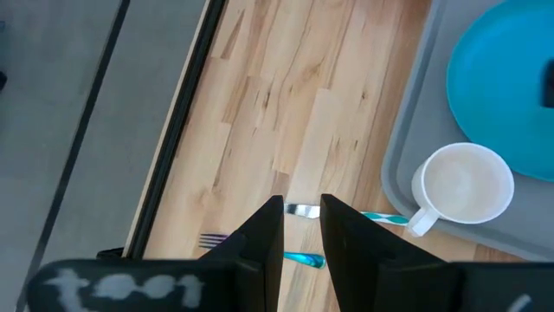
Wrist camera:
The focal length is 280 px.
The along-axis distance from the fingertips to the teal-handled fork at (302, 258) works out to 0.244 m.
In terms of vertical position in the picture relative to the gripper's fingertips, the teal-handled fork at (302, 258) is further down.
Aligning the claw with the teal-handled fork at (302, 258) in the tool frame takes 0.024 m to the right and 0.226 m down.
